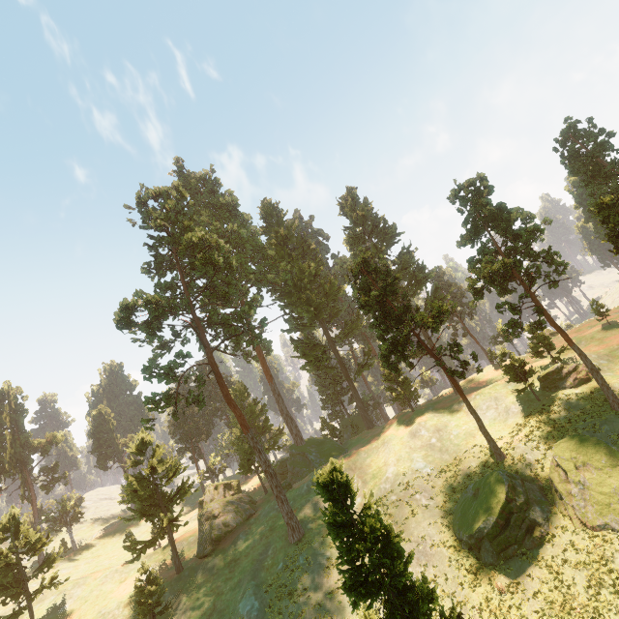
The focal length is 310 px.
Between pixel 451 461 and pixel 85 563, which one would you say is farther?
pixel 85 563

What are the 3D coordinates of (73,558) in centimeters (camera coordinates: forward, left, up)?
(5422, 4143, -4363)

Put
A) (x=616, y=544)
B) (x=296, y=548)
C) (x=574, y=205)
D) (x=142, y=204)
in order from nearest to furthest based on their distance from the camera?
1. (x=616, y=544)
2. (x=296, y=548)
3. (x=142, y=204)
4. (x=574, y=205)

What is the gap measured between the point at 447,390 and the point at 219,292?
147ft

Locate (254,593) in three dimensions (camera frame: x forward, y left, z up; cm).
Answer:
(2909, 514, -2668)

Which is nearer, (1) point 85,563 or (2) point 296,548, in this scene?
(2) point 296,548

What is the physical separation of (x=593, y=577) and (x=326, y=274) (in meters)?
53.4

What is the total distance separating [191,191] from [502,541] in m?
64.9

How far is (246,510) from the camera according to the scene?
41.4 meters

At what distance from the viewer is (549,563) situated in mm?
20312

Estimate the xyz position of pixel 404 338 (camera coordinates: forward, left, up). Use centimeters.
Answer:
(2855, -879, -263)

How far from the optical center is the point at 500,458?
1136 inches

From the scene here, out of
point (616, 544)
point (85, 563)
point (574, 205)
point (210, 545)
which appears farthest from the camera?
point (574, 205)

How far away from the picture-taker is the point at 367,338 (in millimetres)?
69750

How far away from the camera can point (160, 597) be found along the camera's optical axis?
3012 centimetres

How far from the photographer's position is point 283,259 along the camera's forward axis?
61625 mm

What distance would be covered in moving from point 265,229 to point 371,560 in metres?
59.4

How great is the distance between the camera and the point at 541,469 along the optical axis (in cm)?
2564

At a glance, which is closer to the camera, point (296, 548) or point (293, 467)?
point (296, 548)

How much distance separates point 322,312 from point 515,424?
1303 inches

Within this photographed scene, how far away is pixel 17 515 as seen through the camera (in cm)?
3631

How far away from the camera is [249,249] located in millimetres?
56438

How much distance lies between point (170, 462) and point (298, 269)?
35.6m
